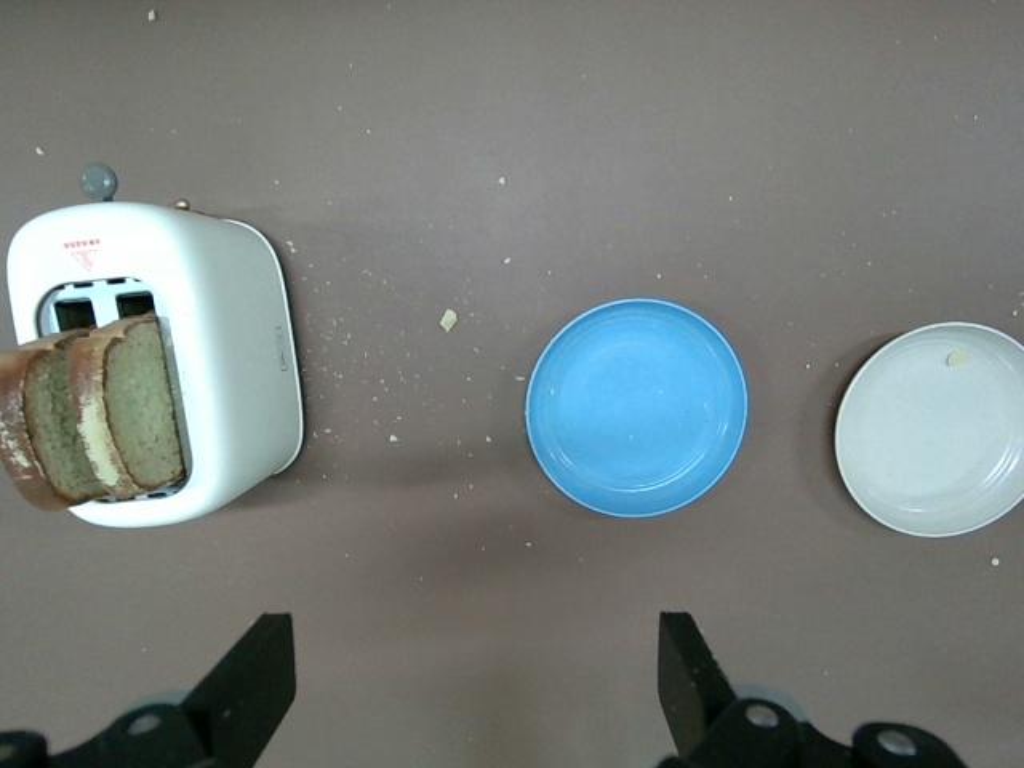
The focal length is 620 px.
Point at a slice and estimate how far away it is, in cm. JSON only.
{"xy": [119, 380], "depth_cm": 36.4}
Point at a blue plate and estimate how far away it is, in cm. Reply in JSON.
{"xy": [637, 388], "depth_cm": 57.1}
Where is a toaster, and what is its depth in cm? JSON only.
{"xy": [90, 263], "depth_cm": 40.2}
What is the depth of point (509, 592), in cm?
60.6
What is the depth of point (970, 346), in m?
0.563
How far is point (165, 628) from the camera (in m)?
0.612
